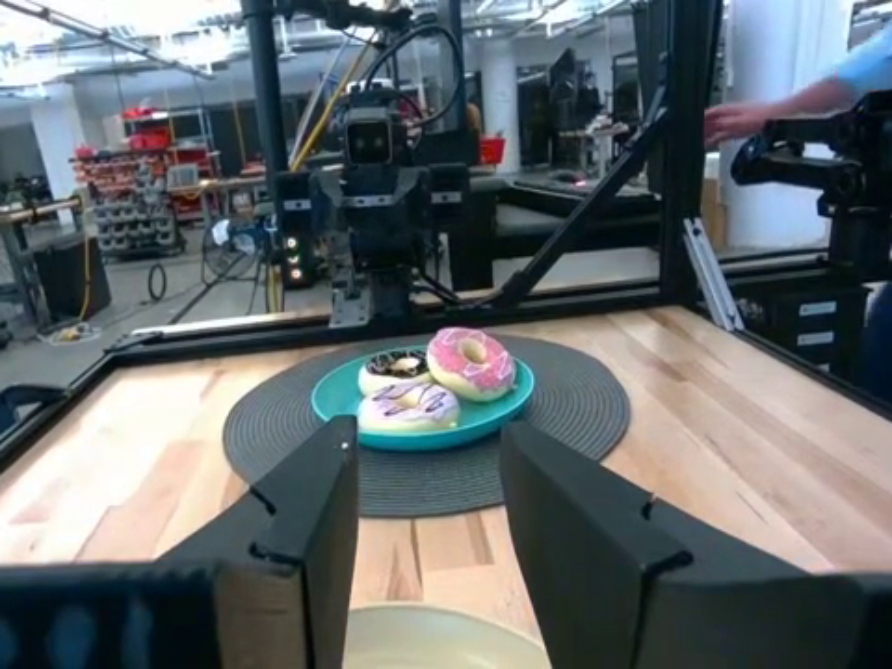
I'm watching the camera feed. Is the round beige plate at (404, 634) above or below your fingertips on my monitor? below
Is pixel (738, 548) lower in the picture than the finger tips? yes
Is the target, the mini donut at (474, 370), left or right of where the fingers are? right
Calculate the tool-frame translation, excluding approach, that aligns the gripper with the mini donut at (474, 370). 0.058 m right, 0.120 m down
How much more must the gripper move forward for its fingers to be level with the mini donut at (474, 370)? 0.322 m
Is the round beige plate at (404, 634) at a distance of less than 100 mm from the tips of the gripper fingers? no
